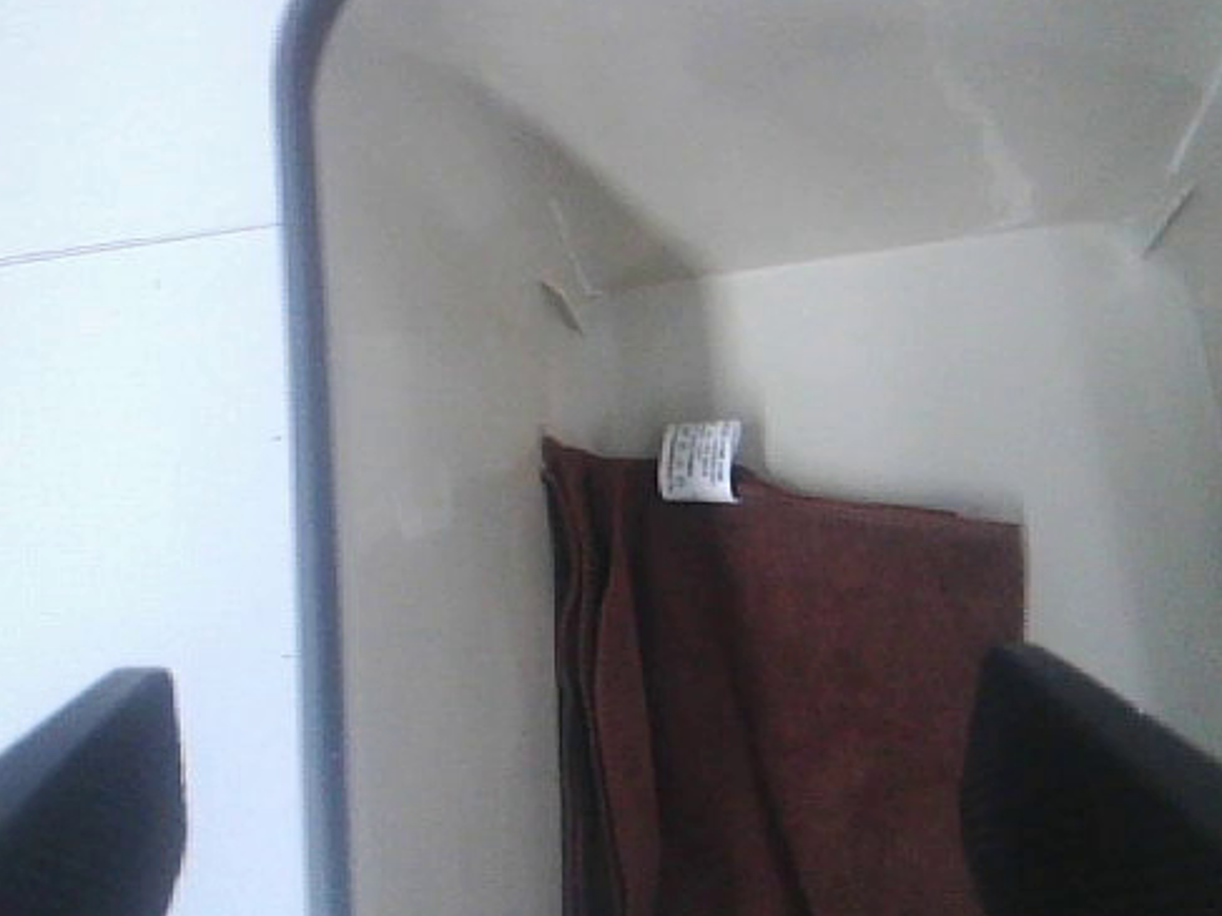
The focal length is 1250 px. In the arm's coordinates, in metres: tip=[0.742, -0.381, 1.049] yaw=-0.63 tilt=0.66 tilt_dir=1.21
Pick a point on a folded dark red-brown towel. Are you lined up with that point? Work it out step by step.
Folded dark red-brown towel: pixel (789, 744)
Spot straight below the gripper: (725, 761)
Error right in the image ≈ 0.019 m
Error up in the image ≈ 0.005 m
Image right, in the arm's axes = (cos(yaw), sin(yaw)) = (cos(-0.63), sin(-0.63)) = (0.808, -0.589)
Image up, in the arm's axes = (-sin(yaw), cos(yaw)) = (0.589, 0.808)
Move = error right × image right + error up × image up = 0.019 × (0.808, -0.589) + 0.005 × (0.589, 0.808) = (0.018, -0.007) m
Goal = tip + move = (0.742, -0.381) + (0.018, -0.007) = (0.760, -0.388) m
Length of the move = √(0.018² + (-0.007)²) = 0.019 m
Lined up (within 0.02 m)? 0.019 < 0.02, so yes
